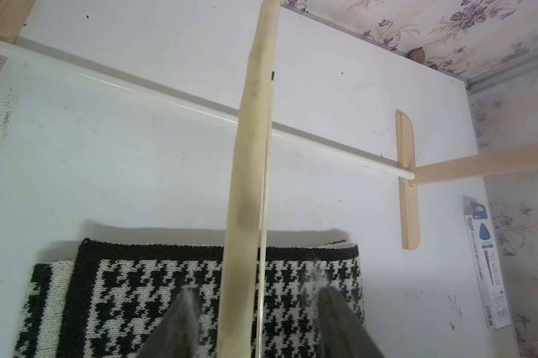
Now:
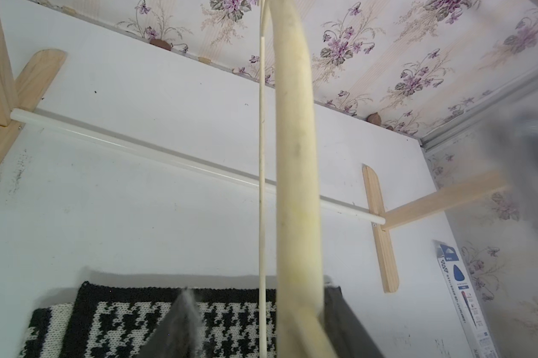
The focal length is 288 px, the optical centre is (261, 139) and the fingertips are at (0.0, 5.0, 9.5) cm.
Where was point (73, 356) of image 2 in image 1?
[77, 313]
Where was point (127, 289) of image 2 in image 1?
[131, 246]
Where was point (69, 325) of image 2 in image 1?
[71, 283]
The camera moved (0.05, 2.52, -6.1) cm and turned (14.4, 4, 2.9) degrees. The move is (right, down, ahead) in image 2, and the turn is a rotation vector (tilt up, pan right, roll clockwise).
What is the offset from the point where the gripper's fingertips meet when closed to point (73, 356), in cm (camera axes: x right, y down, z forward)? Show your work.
Same point in image 1: (77, 313)
Lens distortion: small
Corrected for the turn = (77, 313) rotated by (-14.4, -4, -2.9) degrees = (12, 461)
Shift in y = 461 - 356 = 105 px
Pixels from centre = 461 - 139 = 322 px
Depth = (focal length × move down - pixels from centre × move ahead) / shift = (288 × 2.52 - 322 × (-6.1)) / 105 = (725.76 - (-1964.2)) / 105 = 2689.96 / 105 = 25.6 cm
Right of the camera ≈ -16.8 cm
Down from the camera ≈ 18.2 cm
From the fingertips = (right, down, depth) - fingertips = (-16.8, 18.2, 25.6) - (0.0, 5.0, 9.5) = (-16.8, 13.2, 16.1) cm
Between the fingers? no
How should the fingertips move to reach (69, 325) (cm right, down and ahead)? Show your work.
Same point in image 1: (71, 283)
Lens distortion: small
Corrected for the turn = (71, 283) rotated by (-14.4, -4, -2.9) degrees = (10, 415)
Shift in y = 415 - 325 = 90 px
Pixels from centre = 415 - 139 = 276 px
Depth = (focal length × move down - pixels from centre × move ahead) / shift = (288 × 2.52 - 276 × (-6.1)) / 90 = (725.76 - (-1683.6)) / 90 = 2409.36 / 90 = 26.8 cm
Right of the camera ≈ -17.9 cm
Down from the camera ≈ 16.3 cm
From the fingertips = (right, down, depth) - fingertips = (-17.9, 16.3, 26.8) - (0.0, 5.0, 9.5) = (-17.9, 11.3, 17.3) cm
Between the fingers? no
